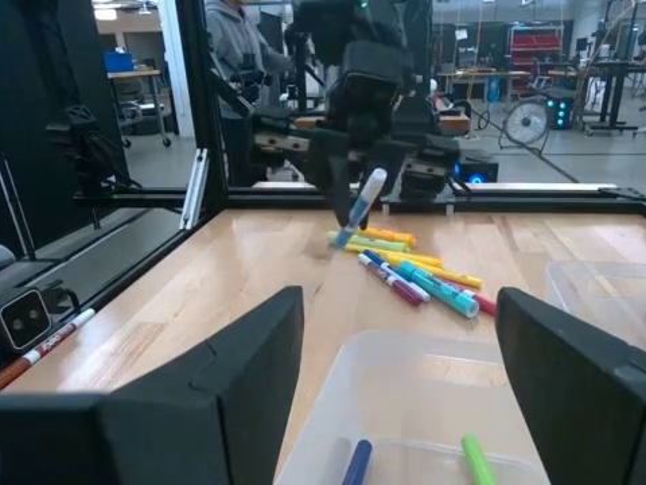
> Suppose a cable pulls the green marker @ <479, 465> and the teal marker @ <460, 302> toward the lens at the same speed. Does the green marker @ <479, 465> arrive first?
Yes.
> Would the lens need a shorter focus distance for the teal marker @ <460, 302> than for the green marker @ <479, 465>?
No.
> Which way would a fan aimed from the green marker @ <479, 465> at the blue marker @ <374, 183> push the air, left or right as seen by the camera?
Left.
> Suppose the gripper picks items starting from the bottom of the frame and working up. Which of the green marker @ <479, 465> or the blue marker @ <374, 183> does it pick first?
The green marker.
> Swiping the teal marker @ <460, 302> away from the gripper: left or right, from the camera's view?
Right.
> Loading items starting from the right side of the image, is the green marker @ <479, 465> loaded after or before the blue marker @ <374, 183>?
Before.
